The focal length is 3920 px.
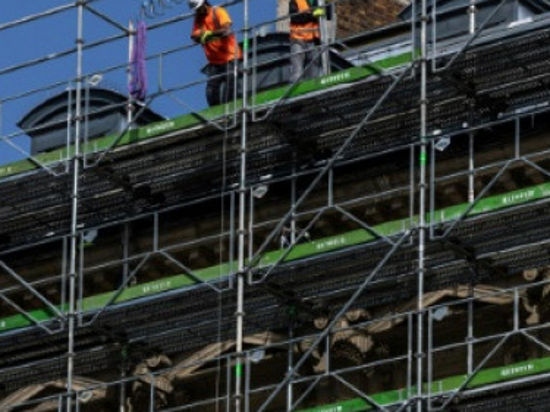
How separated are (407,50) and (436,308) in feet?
14.3

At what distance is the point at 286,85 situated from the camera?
5049 centimetres

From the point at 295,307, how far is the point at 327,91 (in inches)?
108

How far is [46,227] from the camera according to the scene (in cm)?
5275

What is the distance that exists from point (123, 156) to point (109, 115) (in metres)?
1.59

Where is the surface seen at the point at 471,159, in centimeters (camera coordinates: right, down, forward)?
(244, -58, 4872)

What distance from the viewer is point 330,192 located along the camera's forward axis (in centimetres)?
4941

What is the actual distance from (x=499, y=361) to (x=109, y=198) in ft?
21.0

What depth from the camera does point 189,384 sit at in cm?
5098

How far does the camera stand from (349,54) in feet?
169

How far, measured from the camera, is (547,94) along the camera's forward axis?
48.7 meters

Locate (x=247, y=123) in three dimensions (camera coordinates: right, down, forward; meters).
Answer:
(-0.35, -1.04, 49.81)

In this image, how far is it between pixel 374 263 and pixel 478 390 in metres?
2.62

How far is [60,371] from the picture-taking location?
5128 centimetres

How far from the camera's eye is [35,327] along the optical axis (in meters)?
50.7

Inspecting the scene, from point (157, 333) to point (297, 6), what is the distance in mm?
4574

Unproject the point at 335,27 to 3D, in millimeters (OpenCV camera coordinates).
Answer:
(822, -2447, 53586)

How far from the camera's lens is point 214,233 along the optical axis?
51282mm
